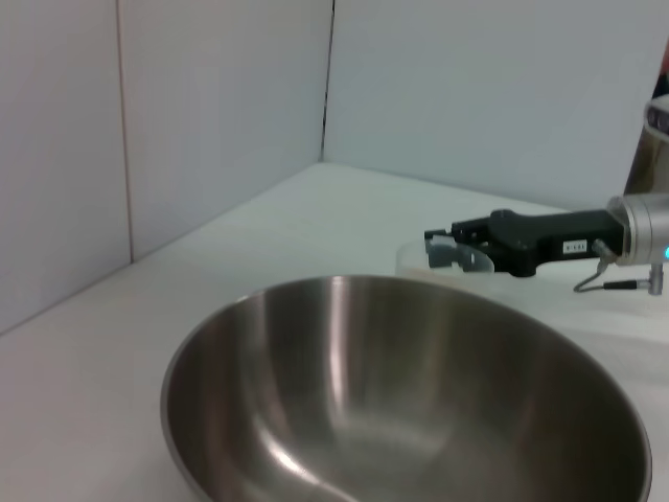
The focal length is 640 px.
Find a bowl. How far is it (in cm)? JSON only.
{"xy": [326, 389], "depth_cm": 40.2}
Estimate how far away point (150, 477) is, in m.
0.358
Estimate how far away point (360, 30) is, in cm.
83.2
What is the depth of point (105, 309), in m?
0.513
